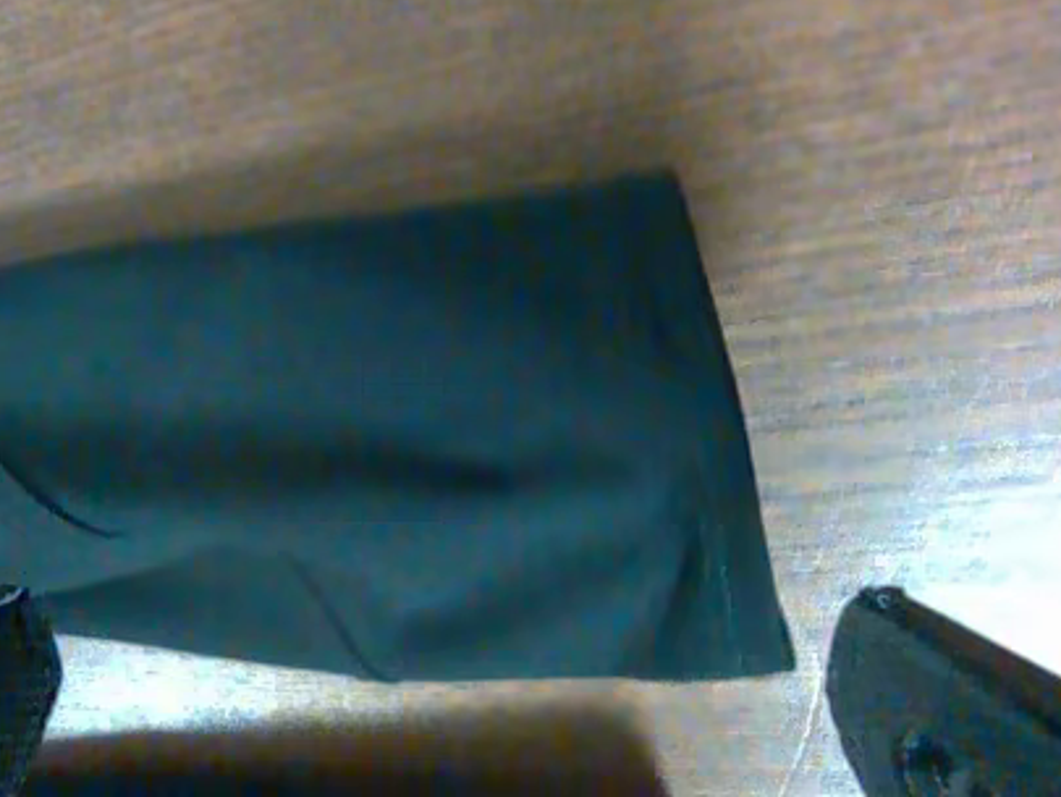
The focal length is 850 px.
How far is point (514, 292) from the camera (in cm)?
15.0
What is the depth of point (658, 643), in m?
0.153
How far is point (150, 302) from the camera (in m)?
0.173
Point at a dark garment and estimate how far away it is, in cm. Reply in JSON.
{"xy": [349, 447], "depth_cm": 16.2}
